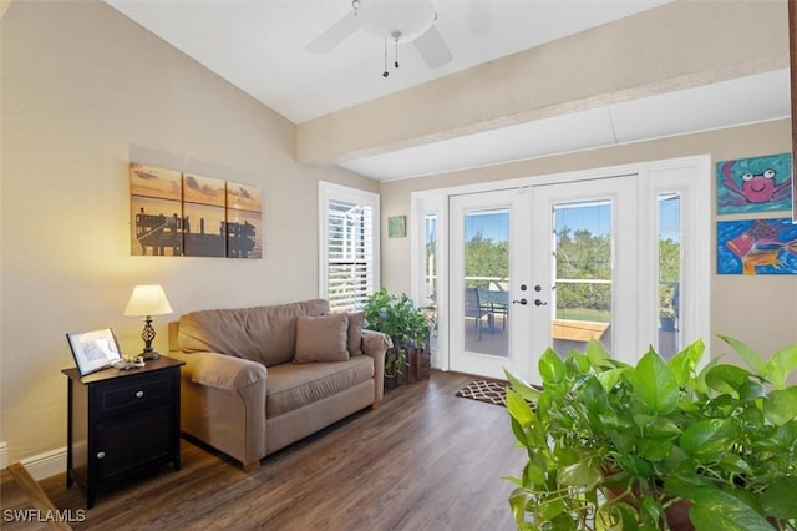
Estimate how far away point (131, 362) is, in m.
2.36
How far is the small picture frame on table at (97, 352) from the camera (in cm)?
230.3
